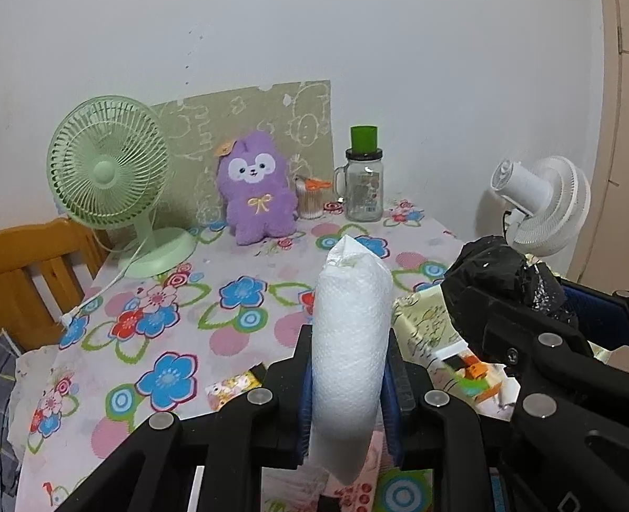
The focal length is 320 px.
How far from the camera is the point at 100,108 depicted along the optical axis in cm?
36.0

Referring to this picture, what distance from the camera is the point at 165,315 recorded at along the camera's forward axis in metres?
0.441

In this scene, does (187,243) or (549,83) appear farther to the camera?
(549,83)

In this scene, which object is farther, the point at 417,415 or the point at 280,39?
the point at 280,39

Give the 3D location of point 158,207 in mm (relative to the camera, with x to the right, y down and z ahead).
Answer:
(-354, -107, 668)

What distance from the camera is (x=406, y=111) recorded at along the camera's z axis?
0.689 metres

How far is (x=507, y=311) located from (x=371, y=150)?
538 millimetres

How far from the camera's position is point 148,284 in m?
0.515

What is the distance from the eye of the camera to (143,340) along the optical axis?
0.397 meters

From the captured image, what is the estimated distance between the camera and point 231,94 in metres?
0.592

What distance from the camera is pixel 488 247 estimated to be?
11.1 cm

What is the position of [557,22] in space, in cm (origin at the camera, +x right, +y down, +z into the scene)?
(74.0, -73.9, 59.5)

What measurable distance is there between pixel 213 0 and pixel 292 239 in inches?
20.67

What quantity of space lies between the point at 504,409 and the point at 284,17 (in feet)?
2.427

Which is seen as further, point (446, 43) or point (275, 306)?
point (446, 43)

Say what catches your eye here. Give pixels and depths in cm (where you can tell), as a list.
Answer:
- wooden chair (9,273)
- purple plush toy (256,189): 58.3 cm
- green desk fan (114,178): 40.7 cm
- green lid (364,139): 56.9 cm

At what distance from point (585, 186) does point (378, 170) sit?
0.542 meters

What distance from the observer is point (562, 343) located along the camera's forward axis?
0.202 feet
